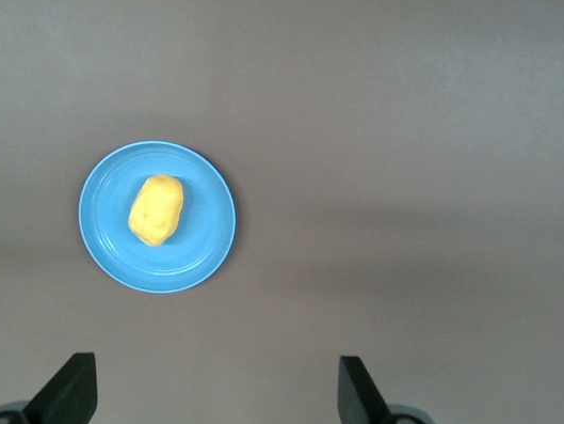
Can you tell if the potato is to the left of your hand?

yes

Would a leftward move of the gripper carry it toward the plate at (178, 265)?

yes

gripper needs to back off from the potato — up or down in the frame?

down

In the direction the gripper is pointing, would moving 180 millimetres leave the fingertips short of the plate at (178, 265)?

yes

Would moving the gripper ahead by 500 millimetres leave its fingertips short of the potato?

no

